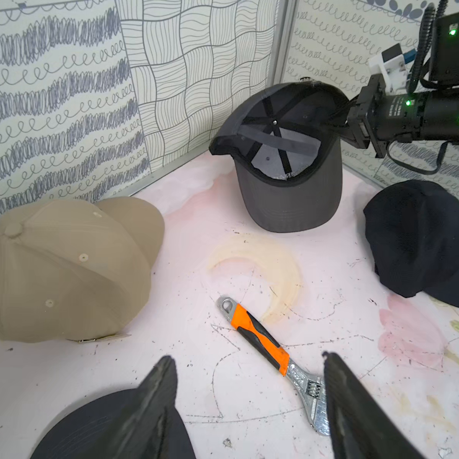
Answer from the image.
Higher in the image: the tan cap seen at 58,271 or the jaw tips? The tan cap seen at 58,271
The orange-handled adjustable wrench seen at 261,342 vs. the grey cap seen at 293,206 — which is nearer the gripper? The orange-handled adjustable wrench
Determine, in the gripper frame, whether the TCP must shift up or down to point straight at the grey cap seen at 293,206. Down
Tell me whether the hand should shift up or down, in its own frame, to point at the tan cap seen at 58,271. Down
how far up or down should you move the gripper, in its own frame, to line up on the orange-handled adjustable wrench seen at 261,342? Down by 0.197 m
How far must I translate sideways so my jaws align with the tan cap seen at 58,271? Left by 0.205 m
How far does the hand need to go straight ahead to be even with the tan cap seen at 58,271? 0.163 m
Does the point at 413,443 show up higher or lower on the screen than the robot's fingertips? Lower
